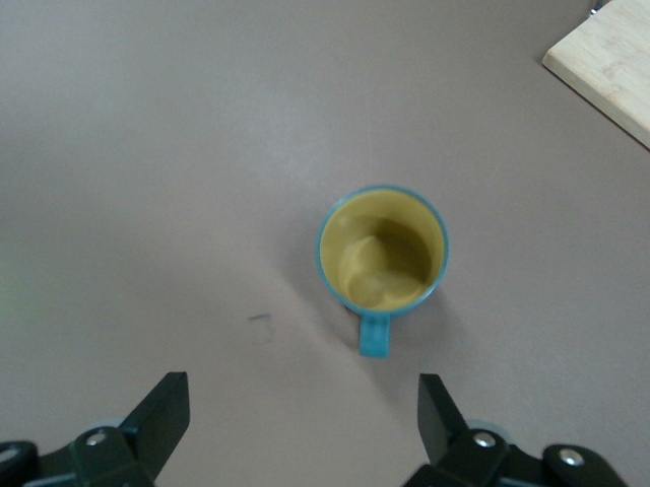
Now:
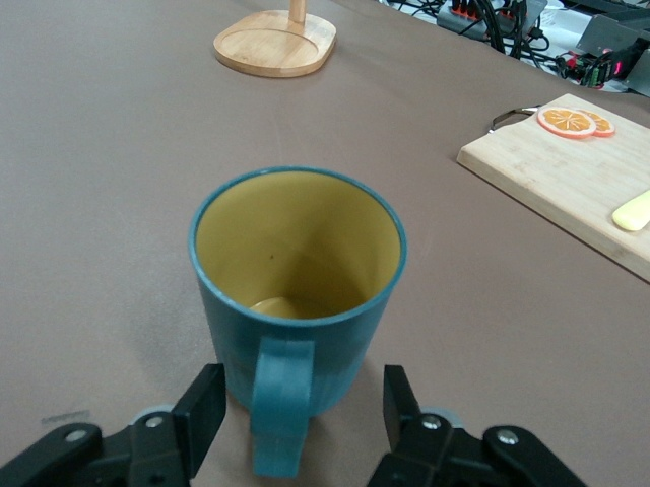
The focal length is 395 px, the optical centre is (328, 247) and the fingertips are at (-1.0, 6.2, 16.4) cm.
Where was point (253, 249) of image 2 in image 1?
[351, 223]
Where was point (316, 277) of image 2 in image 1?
[396, 228]
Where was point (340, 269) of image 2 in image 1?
[413, 230]
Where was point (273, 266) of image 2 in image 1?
[366, 225]
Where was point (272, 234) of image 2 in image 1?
[363, 214]
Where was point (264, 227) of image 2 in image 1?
[357, 214]
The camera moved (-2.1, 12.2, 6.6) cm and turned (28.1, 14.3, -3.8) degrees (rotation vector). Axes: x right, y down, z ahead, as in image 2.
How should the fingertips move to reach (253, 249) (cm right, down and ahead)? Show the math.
Same point in image 1: (351, 223)
Lens distortion: small
Corrected for the turn = (351, 223) rotated by (-28.1, -14.3, 3.8) degrees = (241, 429)
Disparity in y = 429 - 249 = 180 px
Pixels from centre = 429 - 247 = 182 px
Depth = (focal length * move down - pixels from centre * move ahead) / disparity = (395 * 12.2 - 182 * 6.6) / 180 = (4819 - 1201.2) / 180 = 3617.8 / 180 = 20.1 cm
Right of the camera = (x - centre x) * depth / focal length = (253 - 328) * 20.1 / 395 = -3.8 cm
Down from the camera = (y - centre y) * depth / focal length = (249 - 247) * 20.1 / 395 = 0.1 cm
From the fingertips = (right, down, depth) - fingertips = (-3.8, 0.1, 20.1) - (-1.0, 6.2, 16.4) = (-2.8, -6.1, 3.7) cm
Would closing now pinch that exact spot? no
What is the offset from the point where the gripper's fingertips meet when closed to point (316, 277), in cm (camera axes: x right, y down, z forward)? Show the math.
Same point in image 1: (396, 228)
Lens distortion: small
Corrected for the turn = (396, 228) rotated by (-28.1, -14.3, 3.8) degrees = (291, 436)
Disparity in y = 436 - 277 = 159 px
Pixels from centre = 436 - 247 = 189 px
Depth = (focal length * move down - pixels from centre * move ahead) / disparity = (395 * 12.2 - 189 * 6.6) / 159 = (4819 - 1247.4) / 159 = 3571.6 / 159 = 22.5 cm
Right of the camera = (x - centre x) * depth / focal length = (316 - 328) * 22.5 / 395 = -0.7 cm
Down from the camera = (y - centre y) * depth / focal length = (277 - 247) * 22.5 / 395 = 1.7 cm
From the fingertips = (right, down, depth) - fingertips = (-0.7, 1.7, 22.5) - (-1.0, 6.2, 16.4) = (0.3, -4.5, 6.1) cm
Would closing now pinch that exact spot? no
